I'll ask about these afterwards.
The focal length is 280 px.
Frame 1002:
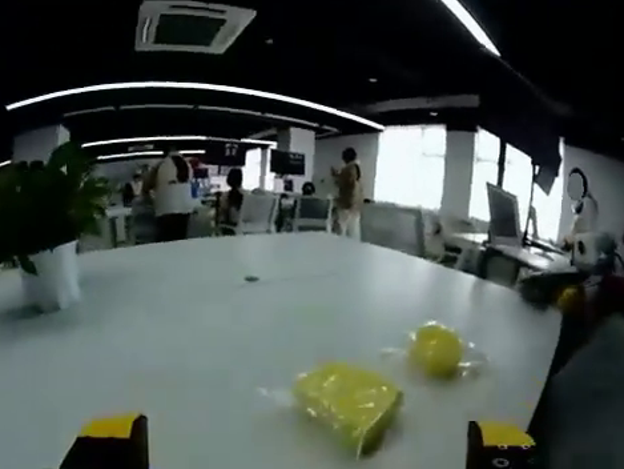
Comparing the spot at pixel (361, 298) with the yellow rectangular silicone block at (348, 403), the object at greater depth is the spot at pixel (361, 298).
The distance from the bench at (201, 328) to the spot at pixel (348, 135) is 658.8 centimeters.
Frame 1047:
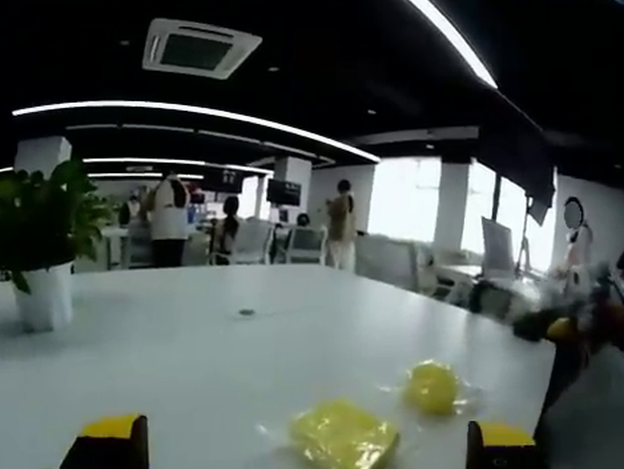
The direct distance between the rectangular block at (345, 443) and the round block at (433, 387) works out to 17.1 centimeters.
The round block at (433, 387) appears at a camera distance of 30.7 centimeters.
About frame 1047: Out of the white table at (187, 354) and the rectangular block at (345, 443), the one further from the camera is the white table.
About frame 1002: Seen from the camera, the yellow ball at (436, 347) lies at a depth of 32.8 centimeters.
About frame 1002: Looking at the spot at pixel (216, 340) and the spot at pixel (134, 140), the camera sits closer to the spot at pixel (216, 340).
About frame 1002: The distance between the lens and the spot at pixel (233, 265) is 73.1 centimeters.
